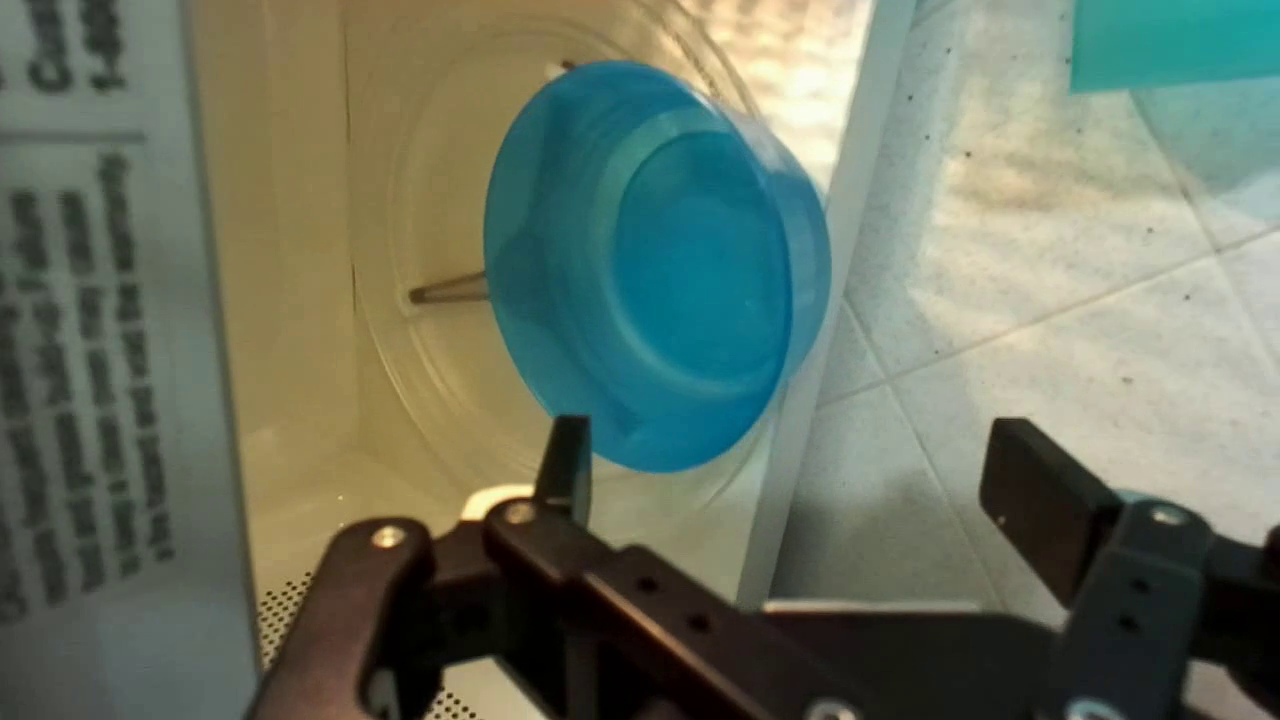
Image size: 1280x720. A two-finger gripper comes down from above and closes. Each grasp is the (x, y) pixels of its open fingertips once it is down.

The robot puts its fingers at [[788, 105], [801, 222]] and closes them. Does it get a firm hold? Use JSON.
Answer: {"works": false, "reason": "finger_hits_object"}

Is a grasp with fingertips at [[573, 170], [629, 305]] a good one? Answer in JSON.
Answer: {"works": false, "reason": "too_narrow"}

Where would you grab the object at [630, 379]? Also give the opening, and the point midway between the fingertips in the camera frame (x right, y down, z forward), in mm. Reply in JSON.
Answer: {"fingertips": [[678, 356], [715, 484]], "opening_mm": 50, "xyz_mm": [19, 22, 269]}

